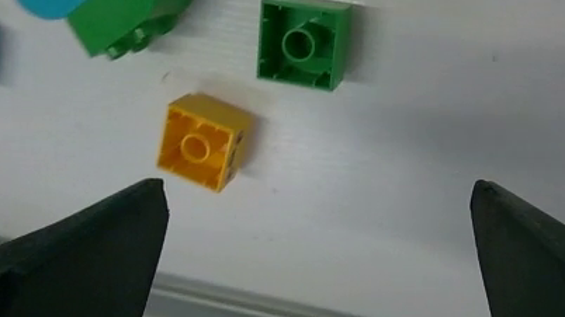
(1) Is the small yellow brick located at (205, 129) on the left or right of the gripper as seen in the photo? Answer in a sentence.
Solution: From the hand's current position, the small yellow brick located at (205, 129) is to the left.
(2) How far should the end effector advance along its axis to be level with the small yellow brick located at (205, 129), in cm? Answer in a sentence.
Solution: Only counting the approach direction, the small yellow brick located at (205, 129) is forward of the fingertip plane by 6.8 cm.
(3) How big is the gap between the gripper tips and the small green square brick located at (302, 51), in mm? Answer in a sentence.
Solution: The small green square brick located at (302, 51) sits 83 mm from the gripper's fingertips.
